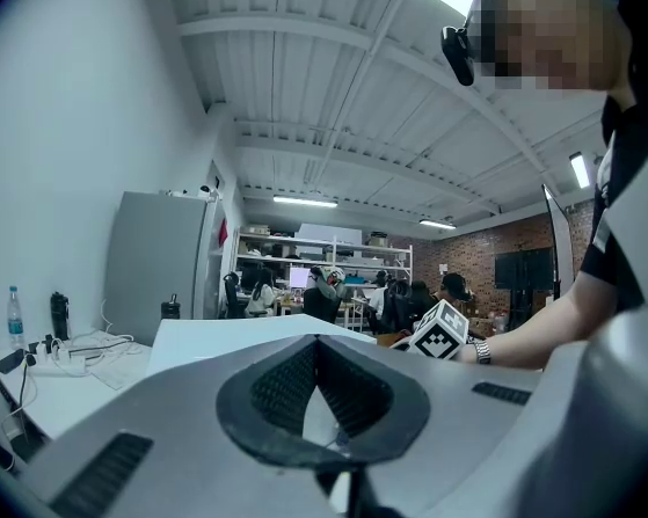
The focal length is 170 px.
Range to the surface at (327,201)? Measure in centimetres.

309.7 centimetres

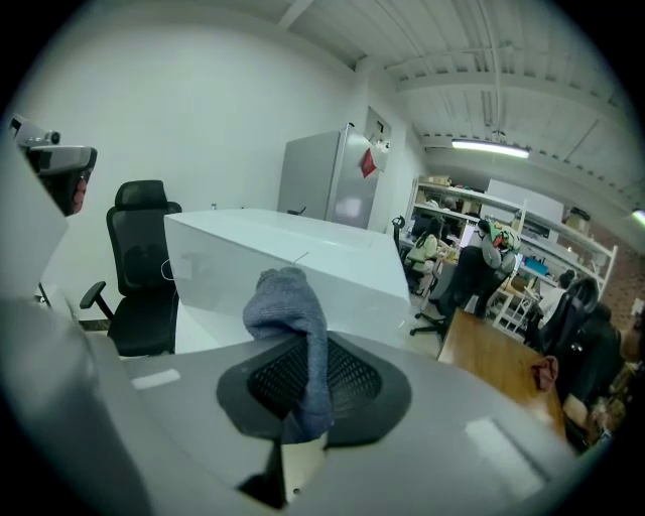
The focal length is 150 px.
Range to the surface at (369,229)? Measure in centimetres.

177.2 centimetres

